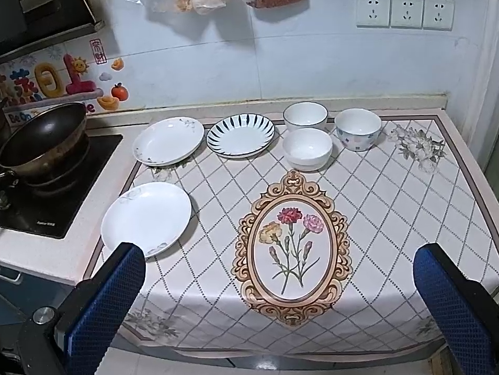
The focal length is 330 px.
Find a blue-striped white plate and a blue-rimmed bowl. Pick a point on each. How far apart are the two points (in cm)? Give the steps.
Blue-striped white plate: pixel (242, 135), depth ≈ 86.6 cm
Blue-rimmed bowl: pixel (358, 129), depth ≈ 77.2 cm
Difference across the image ≈ 29.2 cm
Depth difference = 86.6 - 77.2 = 9.4 cm
Distance = √(difference across the image² + depth difference²) = √(29.2² + 9.4²) = 30.7 cm
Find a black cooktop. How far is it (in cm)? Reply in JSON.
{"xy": [9, 207], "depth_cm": 69.5}
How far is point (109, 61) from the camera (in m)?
0.840
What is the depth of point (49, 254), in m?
0.581
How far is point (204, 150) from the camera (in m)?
0.828
